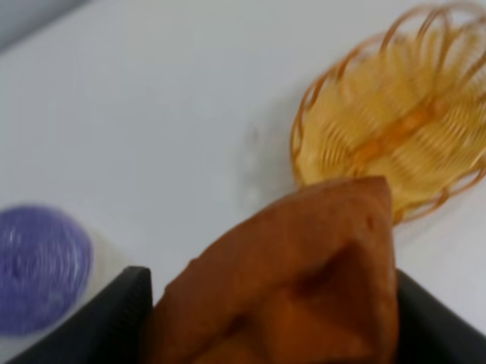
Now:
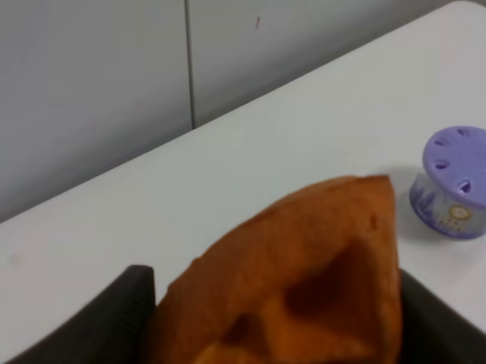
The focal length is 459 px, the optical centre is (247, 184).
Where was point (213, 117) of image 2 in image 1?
out of view
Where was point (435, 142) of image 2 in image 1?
out of view
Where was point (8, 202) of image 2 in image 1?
out of view
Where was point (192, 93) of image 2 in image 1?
out of view
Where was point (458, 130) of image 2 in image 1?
out of view
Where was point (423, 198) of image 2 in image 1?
out of view
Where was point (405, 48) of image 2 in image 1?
out of view
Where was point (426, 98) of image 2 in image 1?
out of view
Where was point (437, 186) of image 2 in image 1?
out of view
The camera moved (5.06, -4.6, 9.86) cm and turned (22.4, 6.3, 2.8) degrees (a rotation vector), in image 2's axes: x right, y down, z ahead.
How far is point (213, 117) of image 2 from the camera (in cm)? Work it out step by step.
In image 1: out of view, so can't triangulate
Depth: about 49.1 cm
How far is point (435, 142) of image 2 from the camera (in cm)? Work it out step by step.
In image 1: out of view, so can't triangulate
Depth: about 34.6 cm
